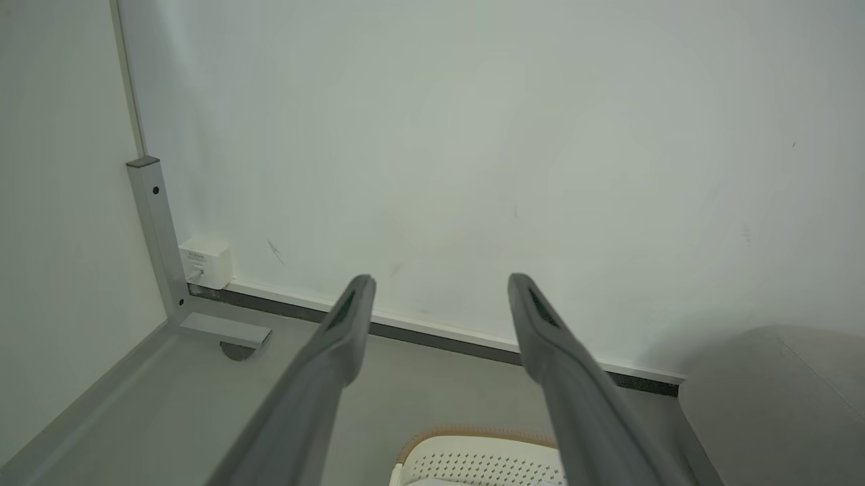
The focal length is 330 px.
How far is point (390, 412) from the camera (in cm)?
64.2
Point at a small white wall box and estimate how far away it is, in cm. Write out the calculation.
Pixel: (206, 261)
Edge pixels: (206, 238), (206, 287)
Size in the image = 287 - 238 = 49 px
True size: about 10.8 cm
Depth = focal length * true size / size in the image = 330 * 10.8 / 49 = 72.7 cm
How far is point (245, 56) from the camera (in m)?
0.536
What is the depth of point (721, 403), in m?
0.559
